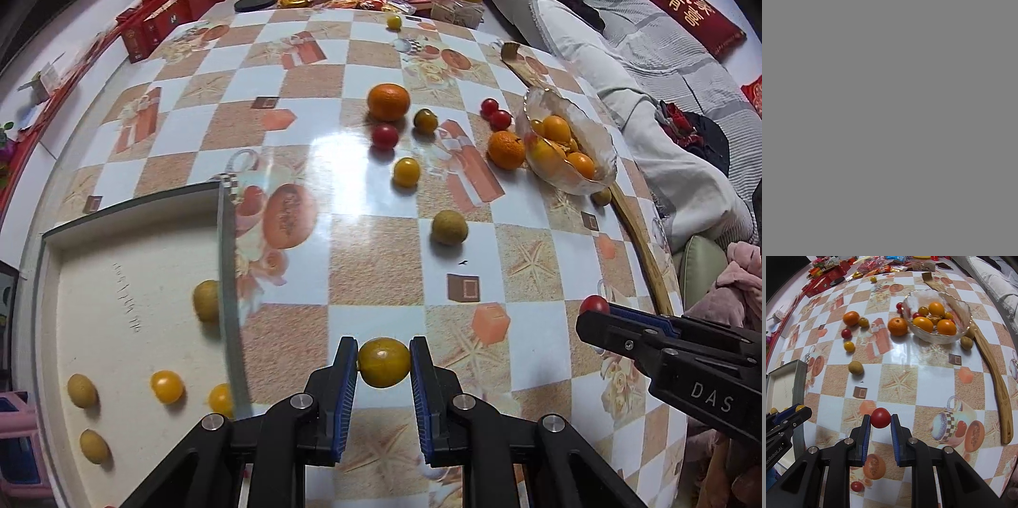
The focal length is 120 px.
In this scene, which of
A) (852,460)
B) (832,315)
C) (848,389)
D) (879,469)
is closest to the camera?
(852,460)

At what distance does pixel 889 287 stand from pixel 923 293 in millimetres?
146

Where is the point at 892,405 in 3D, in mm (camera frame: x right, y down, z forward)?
(2, 37, 184)

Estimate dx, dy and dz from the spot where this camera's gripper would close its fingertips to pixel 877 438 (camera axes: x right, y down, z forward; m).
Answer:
(-0.011, 0.046, 0.048)

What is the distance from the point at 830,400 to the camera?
0.208 m

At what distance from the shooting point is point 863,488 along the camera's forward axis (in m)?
0.149

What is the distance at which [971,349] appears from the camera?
0.600 ft

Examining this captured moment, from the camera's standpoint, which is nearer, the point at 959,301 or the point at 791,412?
the point at 791,412

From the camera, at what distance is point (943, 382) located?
179 mm

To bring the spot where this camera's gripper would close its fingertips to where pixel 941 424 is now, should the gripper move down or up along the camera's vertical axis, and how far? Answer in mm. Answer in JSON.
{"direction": "down", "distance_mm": 20}

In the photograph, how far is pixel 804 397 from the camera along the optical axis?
225 mm

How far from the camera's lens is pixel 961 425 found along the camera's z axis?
0.155 meters

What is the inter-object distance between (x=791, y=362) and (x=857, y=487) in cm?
32.0

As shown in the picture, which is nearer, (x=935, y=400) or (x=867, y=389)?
(x=935, y=400)

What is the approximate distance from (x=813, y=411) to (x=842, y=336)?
0.174m

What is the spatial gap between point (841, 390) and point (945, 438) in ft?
0.650

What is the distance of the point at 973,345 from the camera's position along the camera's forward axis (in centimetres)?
18.4

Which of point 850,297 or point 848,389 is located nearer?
point 848,389

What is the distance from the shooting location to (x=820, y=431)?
0.639 ft

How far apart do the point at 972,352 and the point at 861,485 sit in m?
0.313

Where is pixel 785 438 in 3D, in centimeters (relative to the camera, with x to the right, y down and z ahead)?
(-10.8, 5.7, 7.4)

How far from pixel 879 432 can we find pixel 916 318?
0.197m

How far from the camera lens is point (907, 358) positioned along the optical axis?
201 mm

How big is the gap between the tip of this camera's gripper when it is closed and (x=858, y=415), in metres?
0.078

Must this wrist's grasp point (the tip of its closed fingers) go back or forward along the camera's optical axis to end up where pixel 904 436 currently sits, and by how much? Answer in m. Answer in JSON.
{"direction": "back", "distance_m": 0.046}

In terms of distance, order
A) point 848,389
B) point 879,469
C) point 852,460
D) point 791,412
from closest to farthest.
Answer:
point 852,460 → point 791,412 → point 879,469 → point 848,389

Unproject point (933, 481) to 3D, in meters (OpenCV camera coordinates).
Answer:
(0.021, 0.045, 0.039)
